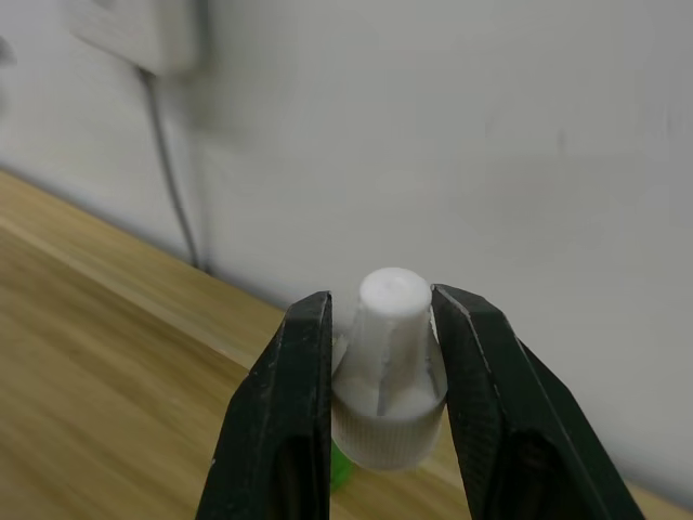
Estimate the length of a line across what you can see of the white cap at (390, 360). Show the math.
Physical size ≈ 4.3 cm
Opposite edges: (387, 470), (393, 268)
Apparent size = √((393 − 387)² + (470 − 268)²) = 202 px
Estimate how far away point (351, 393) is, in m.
0.085
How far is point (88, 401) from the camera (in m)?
0.252
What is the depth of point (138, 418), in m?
0.247
